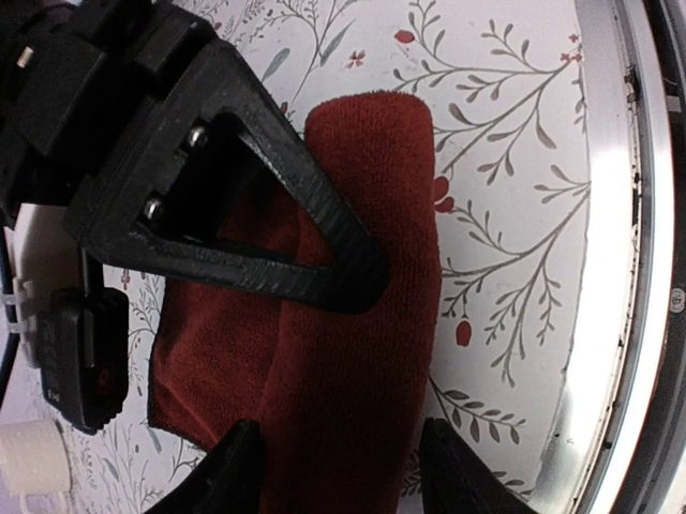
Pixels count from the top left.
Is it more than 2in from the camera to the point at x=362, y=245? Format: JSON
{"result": true}
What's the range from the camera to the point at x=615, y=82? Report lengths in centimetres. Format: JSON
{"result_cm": 10}
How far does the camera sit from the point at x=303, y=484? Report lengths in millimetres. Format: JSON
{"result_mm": 88}
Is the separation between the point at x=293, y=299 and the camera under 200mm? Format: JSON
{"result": true}
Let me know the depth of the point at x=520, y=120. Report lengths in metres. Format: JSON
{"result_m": 0.11}
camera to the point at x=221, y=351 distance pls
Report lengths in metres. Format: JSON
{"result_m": 0.15}
